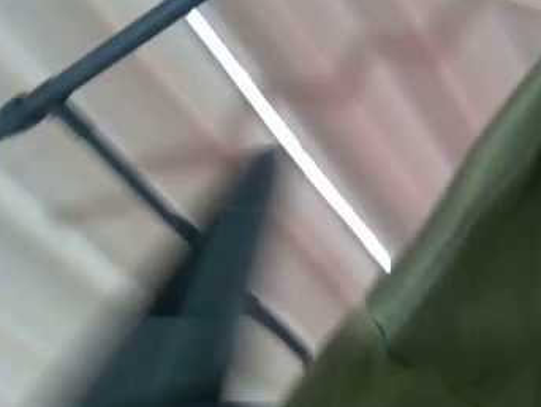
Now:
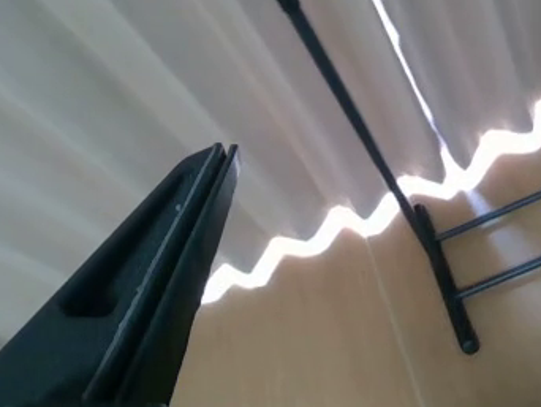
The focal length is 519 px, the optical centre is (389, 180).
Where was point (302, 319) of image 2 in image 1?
out of view
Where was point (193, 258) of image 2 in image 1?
on the gripper
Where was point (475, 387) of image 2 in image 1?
out of view
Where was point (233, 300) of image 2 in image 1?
out of view
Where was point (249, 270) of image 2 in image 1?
out of view
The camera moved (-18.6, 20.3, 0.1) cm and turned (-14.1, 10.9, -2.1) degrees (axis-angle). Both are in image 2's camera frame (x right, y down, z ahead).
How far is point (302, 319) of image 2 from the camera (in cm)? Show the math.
In image 1: out of view, so can't triangulate
Estimated depth: about 123.7 cm
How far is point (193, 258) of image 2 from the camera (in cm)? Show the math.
In image 1: it moves with the camera, so can't triangulate
Estimated depth: about 12.1 cm
